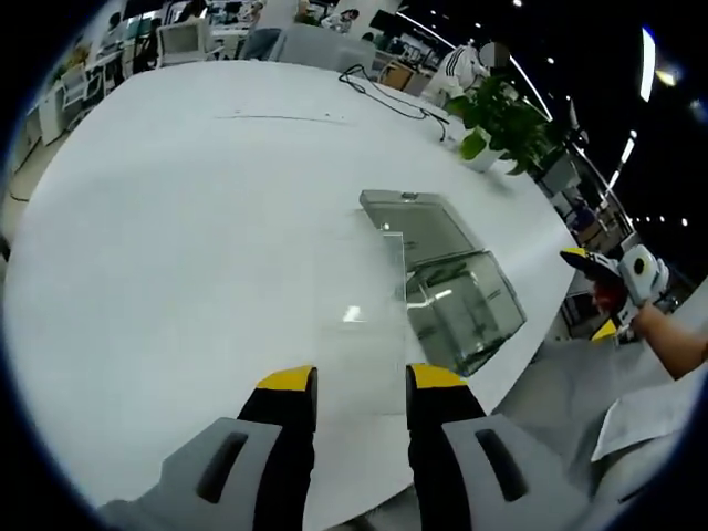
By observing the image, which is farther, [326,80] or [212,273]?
[326,80]

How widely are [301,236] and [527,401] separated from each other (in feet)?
1.239

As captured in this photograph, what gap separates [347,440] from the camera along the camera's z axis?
15.3 cm

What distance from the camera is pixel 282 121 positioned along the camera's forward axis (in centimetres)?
36.4

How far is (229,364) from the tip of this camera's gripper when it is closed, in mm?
113

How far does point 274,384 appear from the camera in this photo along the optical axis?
3.32 inches

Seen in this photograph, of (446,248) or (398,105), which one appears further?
(398,105)

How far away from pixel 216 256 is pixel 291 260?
76mm

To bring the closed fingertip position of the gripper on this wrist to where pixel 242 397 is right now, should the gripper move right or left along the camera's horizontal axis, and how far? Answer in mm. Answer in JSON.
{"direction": "left", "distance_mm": 92}

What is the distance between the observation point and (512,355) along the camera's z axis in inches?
11.00

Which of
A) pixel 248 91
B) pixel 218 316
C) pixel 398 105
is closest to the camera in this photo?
pixel 218 316

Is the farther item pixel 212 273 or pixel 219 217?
pixel 219 217

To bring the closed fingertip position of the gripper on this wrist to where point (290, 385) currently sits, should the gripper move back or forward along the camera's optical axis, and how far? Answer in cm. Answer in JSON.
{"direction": "back", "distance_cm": 3.0}

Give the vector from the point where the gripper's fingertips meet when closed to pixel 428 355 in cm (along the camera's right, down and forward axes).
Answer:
(6.8, 3.5, 10.4)

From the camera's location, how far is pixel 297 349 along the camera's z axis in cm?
18.2

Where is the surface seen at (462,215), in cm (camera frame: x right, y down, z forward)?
(20.5, -9.8, 42.3)

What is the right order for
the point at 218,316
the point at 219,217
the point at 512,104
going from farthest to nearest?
the point at 512,104
the point at 219,217
the point at 218,316

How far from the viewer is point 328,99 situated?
20.02 inches

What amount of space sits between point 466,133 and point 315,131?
0.450 metres

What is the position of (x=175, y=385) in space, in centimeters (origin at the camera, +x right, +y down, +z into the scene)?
(-14.2, 9.4, 12.0)

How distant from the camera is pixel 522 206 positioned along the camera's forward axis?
720 millimetres

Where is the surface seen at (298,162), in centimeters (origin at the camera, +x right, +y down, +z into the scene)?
(-8.9, -15.0, 31.0)

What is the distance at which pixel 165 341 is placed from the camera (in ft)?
0.438

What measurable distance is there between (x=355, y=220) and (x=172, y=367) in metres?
0.256

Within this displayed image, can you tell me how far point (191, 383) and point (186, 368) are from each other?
12 millimetres

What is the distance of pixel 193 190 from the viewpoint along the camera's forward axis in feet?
0.704

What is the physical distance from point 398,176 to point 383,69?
2867mm
